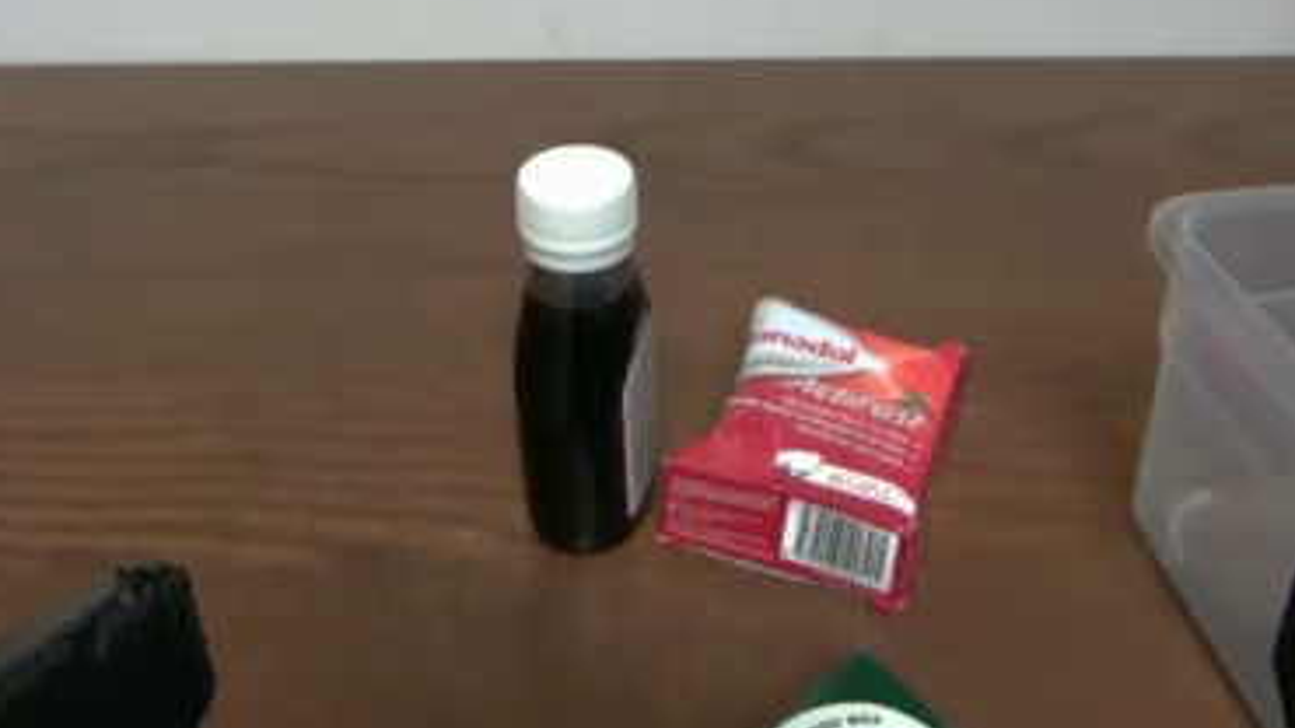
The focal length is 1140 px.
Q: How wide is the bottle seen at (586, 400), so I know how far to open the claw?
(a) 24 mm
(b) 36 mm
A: (b)
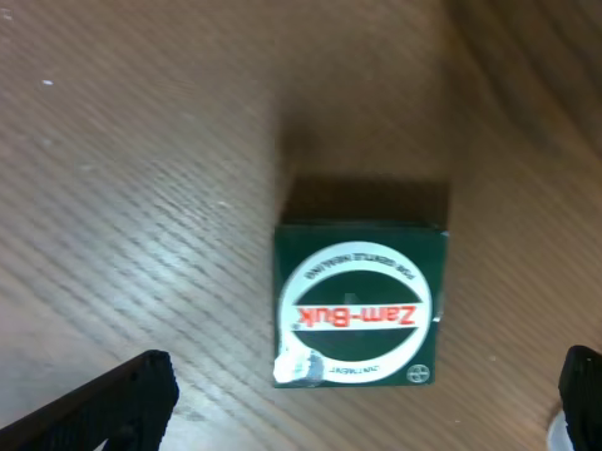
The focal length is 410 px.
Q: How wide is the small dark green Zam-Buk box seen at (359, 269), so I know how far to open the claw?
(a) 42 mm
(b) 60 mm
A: (b)
